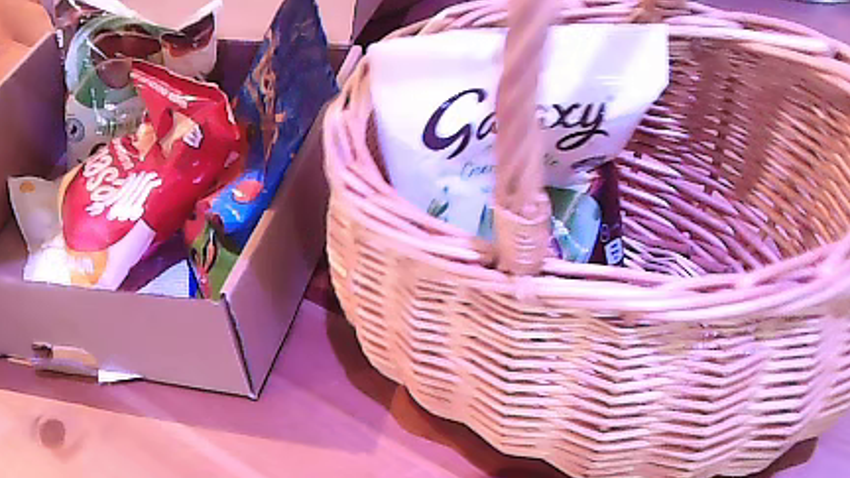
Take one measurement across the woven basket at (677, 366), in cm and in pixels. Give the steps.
True size ≈ 21.1 cm
Opposite edges: (435, 412), (802, 27)
Size in pixels = √((802 − 435)² + (412 − 27)²) = 532 px
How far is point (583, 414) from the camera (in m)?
0.32
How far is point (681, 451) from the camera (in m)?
0.32
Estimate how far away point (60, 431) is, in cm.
42.2
